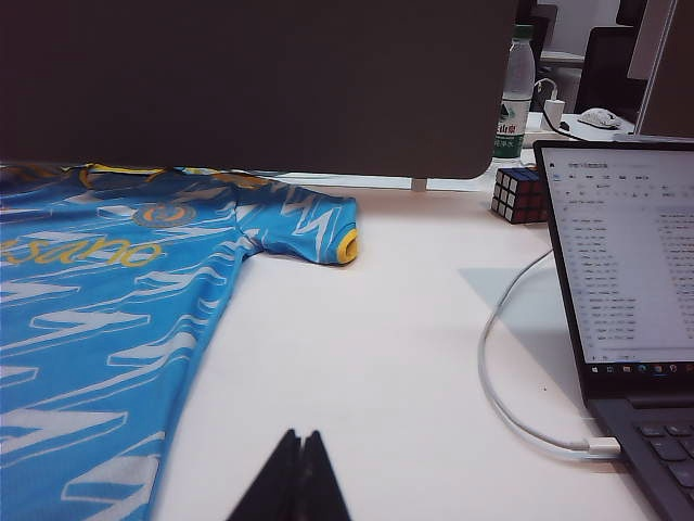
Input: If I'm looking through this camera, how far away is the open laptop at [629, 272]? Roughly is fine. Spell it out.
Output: three hundred sixty-two millimetres
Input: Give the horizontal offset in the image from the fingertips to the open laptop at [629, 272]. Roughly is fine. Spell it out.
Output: right two hundred five millimetres
